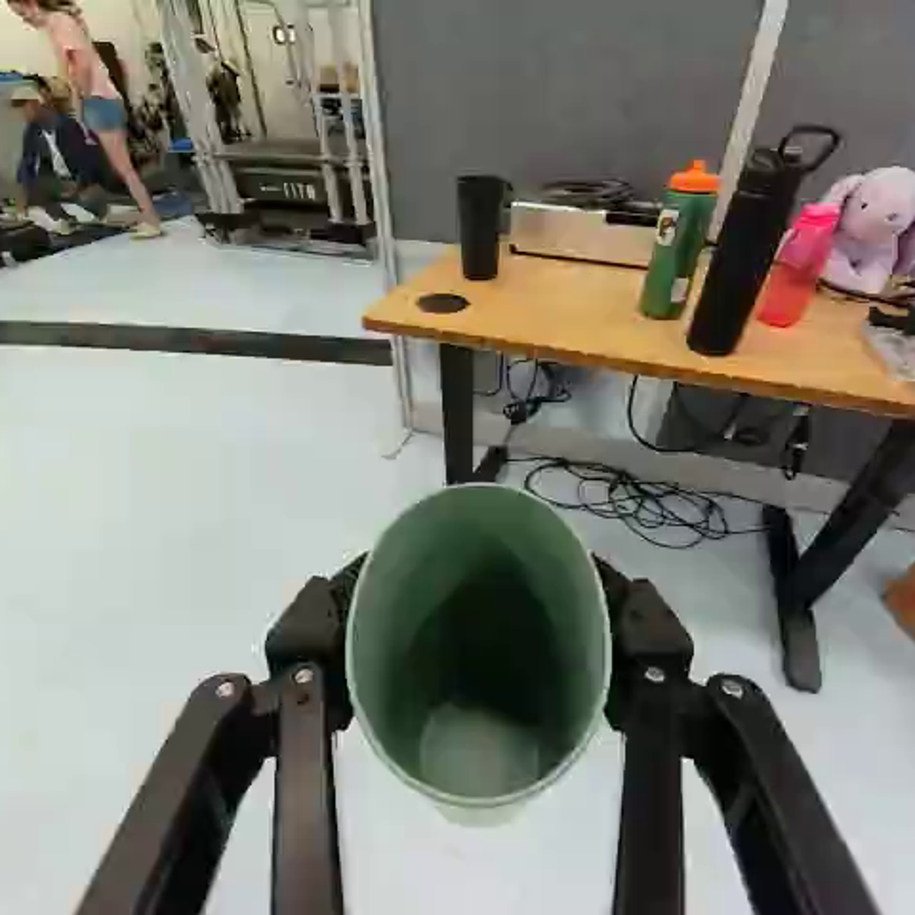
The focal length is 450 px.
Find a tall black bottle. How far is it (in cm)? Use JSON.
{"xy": [759, 210], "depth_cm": 53.1}
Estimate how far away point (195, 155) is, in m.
3.14
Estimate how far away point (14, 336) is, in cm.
231.6
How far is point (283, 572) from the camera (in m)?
1.21
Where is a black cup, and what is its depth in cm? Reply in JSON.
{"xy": [479, 191], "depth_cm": 78.1}
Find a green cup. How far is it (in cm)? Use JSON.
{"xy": [479, 647], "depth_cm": 21.4}
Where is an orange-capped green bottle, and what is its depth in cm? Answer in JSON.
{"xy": [691, 191], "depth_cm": 63.4}
